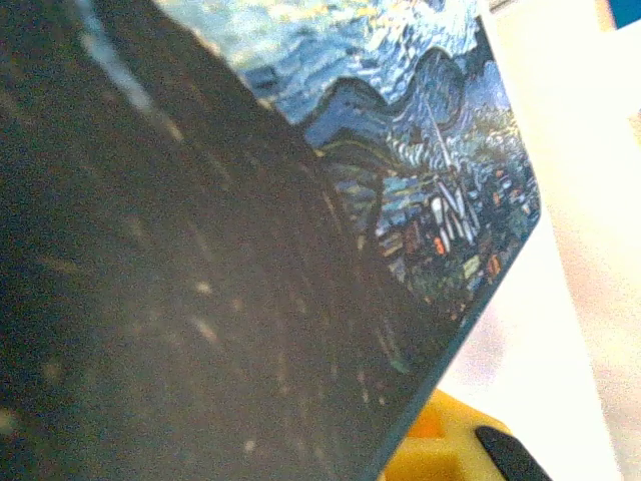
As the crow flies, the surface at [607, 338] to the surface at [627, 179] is 22 centimeters.
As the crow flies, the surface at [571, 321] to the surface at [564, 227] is 15 centimeters.
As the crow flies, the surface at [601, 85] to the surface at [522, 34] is 14 centimeters.
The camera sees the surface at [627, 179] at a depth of 52 centimeters.
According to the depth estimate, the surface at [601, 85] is 53 centimeters from the camera.
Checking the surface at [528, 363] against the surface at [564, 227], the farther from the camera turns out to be the surface at [564, 227].
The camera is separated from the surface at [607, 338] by 54 centimeters.
